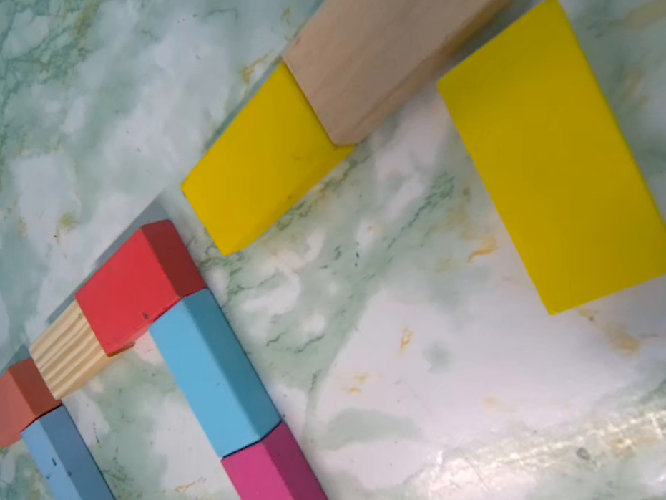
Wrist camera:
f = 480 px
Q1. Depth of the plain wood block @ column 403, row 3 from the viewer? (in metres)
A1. Estimated at 0.117 metres.

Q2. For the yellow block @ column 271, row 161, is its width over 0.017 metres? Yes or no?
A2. Yes

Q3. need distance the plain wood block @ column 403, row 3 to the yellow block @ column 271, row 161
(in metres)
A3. Best guess: 0.055 metres.

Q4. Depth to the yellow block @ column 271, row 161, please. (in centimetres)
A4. The camera is 14.5 centimetres from the yellow block @ column 271, row 161.

